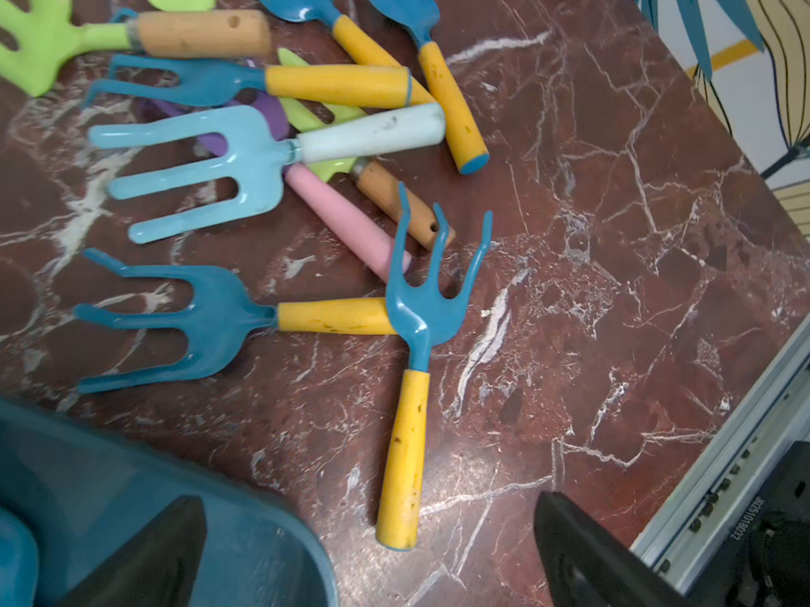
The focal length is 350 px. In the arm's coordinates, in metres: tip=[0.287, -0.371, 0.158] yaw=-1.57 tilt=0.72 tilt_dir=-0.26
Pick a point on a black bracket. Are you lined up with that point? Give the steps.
Black bracket: at (745, 520)
Where the gripper would land if lowered vertically: (320, 440)
Error right in the picture: about 0.348 m
Error up in the picture: about -0.066 m
Picture right, in the arm's axes = (cos(yaw), sin(yaw)) = (cos(-1.57), sin(-1.57)) = (0.001, -1.000)
Picture up, in the arm's axes = (-sin(yaw), cos(yaw)) = (1.000, 0.001)
Move = error right * picture right + error up * picture up = 0.348 * (0.001, -1.000) + (-0.066) * (1.000, 0.001) = (-0.066, -0.348) m
Target = tip + move = (0.287, -0.371) + (-0.066, -0.348) = (0.221, -0.719) m
Length of the move = sqrt((-0.066)^2 + (-0.348)^2) = 0.354 m
Lined up (within 0.02 m)? 0.354 >= 0.02, so no
